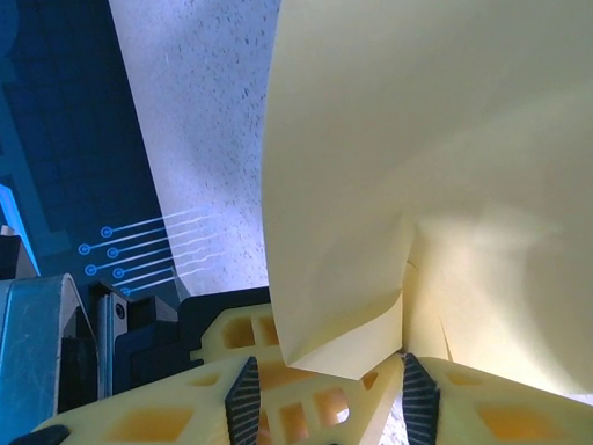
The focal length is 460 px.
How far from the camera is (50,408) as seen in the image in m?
0.088

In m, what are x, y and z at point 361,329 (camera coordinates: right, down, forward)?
(0.019, 0.031, 0.132)

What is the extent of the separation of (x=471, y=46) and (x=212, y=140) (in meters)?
0.246

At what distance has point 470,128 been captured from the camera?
99 millimetres

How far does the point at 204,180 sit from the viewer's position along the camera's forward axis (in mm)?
376

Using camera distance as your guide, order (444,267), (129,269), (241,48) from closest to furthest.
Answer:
(444,267) → (241,48) → (129,269)

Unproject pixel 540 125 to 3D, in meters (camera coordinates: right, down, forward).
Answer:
(0.047, -0.019, 0.083)

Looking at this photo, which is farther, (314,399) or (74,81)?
(74,81)

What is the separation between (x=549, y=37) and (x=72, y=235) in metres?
0.785

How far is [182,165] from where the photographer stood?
457mm

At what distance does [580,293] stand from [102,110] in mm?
758

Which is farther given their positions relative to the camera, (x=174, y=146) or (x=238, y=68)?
(x=174, y=146)

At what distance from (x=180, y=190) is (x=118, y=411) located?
0.453 m

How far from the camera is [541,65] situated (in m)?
0.080

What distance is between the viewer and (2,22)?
659 millimetres

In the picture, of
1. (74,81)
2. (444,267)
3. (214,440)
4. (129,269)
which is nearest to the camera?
(214,440)

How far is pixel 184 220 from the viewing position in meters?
0.539

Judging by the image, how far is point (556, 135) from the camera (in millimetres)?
81

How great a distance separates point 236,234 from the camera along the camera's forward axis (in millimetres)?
325

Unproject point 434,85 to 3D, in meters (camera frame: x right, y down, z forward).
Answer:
(0.032, -0.031, 0.101)

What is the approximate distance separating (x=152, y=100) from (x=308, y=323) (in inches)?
18.47

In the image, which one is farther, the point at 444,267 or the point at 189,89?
the point at 189,89

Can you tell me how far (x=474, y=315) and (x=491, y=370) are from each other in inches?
0.58
